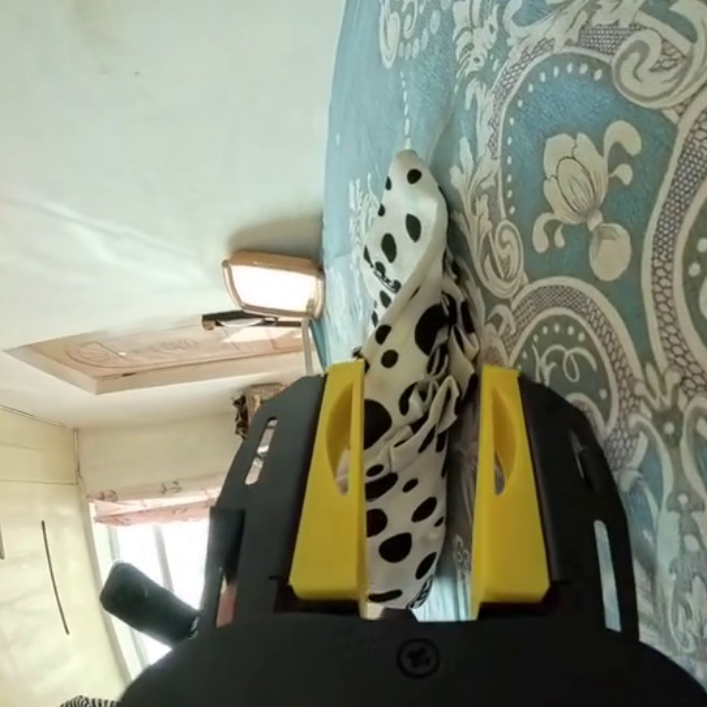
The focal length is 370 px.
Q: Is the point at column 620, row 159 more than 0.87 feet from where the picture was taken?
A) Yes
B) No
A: B)
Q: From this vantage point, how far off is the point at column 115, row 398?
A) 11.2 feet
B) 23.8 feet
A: A)
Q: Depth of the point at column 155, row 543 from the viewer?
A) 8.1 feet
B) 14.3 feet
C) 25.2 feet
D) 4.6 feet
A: B)
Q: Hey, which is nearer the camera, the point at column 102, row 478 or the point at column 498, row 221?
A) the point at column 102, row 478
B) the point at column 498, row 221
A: B)
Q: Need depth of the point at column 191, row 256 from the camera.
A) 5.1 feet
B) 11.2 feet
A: A)
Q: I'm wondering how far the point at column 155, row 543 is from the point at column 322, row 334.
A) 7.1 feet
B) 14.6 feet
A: B)
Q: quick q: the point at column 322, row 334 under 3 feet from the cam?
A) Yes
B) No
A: B)
